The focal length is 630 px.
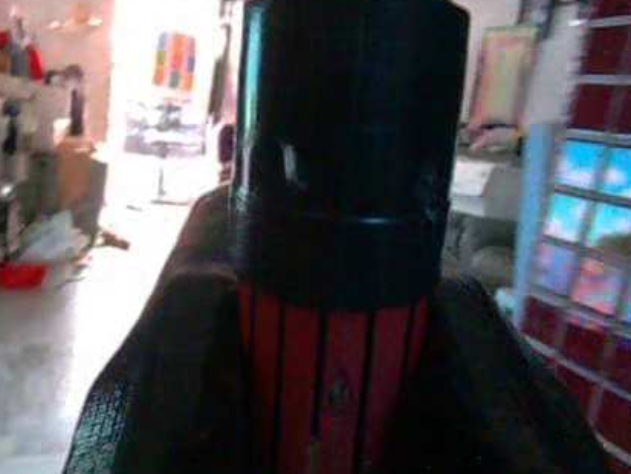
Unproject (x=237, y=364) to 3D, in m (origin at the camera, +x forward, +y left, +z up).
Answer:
(0.065, 0.008, -0.013)

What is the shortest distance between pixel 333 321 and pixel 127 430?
2.2 centimetres

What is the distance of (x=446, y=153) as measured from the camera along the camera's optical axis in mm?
63

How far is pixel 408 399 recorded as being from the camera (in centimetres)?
6.9

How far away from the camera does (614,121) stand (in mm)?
587

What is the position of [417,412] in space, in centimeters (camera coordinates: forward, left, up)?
(6.9, -1.1, -1.9)

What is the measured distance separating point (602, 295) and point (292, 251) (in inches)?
23.07

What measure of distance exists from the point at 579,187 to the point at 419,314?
60.5cm

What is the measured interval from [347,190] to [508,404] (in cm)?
2.5

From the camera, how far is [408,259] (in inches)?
2.40

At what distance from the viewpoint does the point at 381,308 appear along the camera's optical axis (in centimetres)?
6.1

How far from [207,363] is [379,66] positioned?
33 millimetres

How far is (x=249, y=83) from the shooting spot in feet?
0.20

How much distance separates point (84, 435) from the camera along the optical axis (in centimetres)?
5.9

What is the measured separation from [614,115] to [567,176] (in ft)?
0.24

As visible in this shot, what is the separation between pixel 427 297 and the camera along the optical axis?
65mm

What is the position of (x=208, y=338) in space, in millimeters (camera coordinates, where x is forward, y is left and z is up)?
(64, 11, -10)

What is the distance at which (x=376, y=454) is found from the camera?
0.223 feet
